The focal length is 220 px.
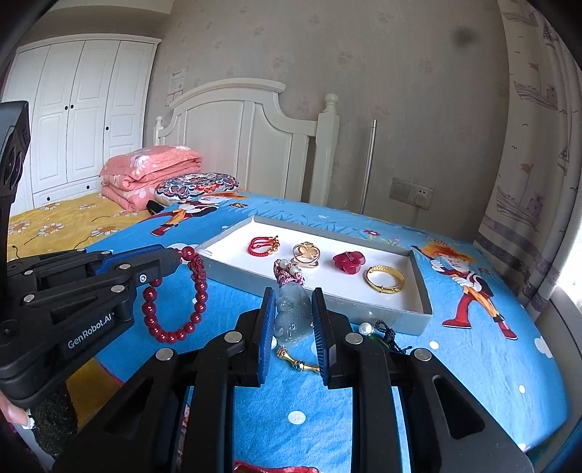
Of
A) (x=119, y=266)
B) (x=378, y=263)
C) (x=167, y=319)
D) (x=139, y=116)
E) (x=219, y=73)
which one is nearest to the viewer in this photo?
(x=119, y=266)

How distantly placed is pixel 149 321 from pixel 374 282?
10.76 inches

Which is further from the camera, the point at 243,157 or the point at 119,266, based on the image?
the point at 243,157

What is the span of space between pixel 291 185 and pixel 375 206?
1.266 ft

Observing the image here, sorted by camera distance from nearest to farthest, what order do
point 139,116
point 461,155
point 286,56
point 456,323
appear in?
point 456,323 < point 461,155 < point 286,56 < point 139,116

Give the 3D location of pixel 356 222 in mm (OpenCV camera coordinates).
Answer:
(156, -45, 533)

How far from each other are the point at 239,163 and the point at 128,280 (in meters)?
1.140

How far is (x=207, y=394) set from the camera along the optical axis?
46mm

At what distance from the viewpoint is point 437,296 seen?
0.276 meters

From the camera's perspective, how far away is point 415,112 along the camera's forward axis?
2.236 ft

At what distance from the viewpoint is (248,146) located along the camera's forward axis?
106.6 centimetres

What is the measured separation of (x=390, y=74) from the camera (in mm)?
667

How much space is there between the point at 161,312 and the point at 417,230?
0.605 metres

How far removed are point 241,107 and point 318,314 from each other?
120.8 cm

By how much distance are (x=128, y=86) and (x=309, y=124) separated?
195.7 cm

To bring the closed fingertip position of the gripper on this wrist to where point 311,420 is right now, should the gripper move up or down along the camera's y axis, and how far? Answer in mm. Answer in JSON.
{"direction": "down", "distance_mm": 93}

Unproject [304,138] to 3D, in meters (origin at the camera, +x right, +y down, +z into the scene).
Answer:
(0.052, -0.442, 0.906)

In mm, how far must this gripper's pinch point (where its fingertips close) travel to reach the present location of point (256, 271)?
174

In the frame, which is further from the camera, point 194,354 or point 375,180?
point 375,180

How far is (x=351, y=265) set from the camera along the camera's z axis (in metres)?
0.302

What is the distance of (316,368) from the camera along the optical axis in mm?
163

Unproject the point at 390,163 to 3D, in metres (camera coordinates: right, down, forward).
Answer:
(0.391, -0.310, 0.804)

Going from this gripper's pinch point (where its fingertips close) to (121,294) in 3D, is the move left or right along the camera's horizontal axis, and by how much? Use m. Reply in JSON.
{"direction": "left", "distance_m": 0.071}

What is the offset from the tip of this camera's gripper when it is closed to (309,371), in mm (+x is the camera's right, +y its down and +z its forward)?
(13, 74, 36)

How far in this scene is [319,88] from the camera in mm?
840

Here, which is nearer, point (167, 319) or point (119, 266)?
point (119, 266)

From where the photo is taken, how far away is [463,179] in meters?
0.662
